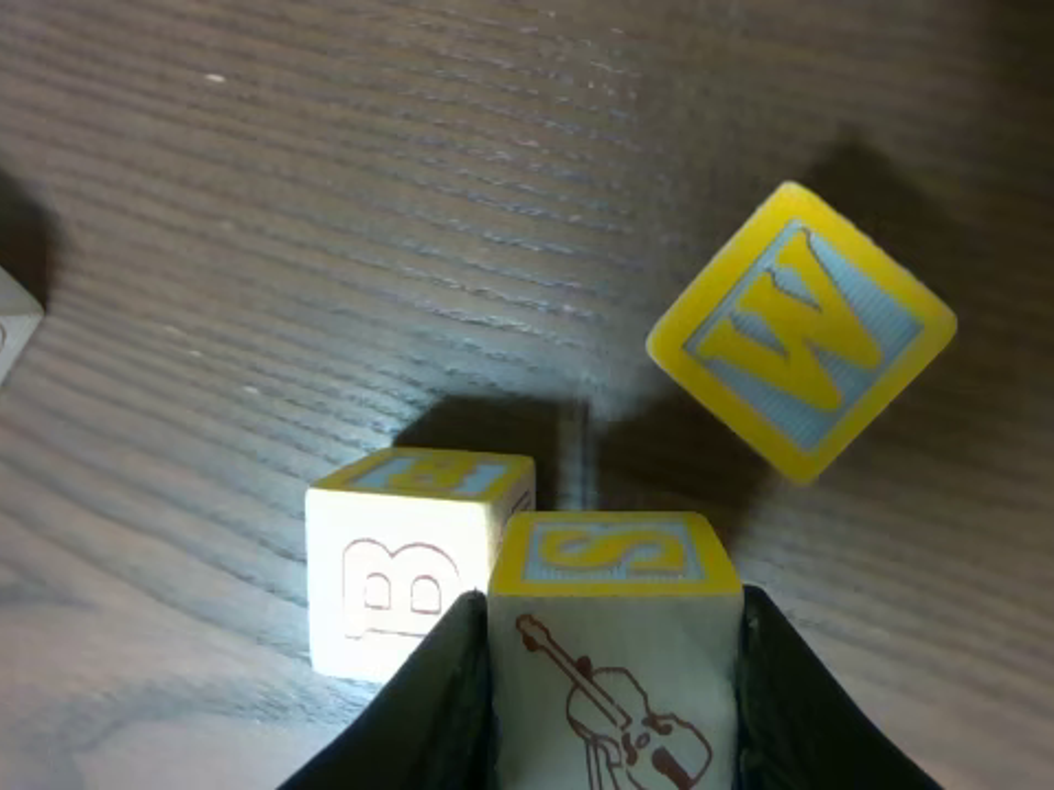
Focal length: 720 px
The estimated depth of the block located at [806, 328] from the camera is 3.7 inches.
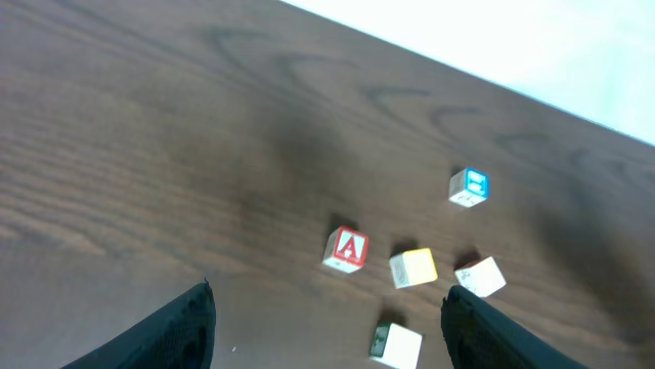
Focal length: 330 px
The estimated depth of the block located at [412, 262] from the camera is 12.0 inches.
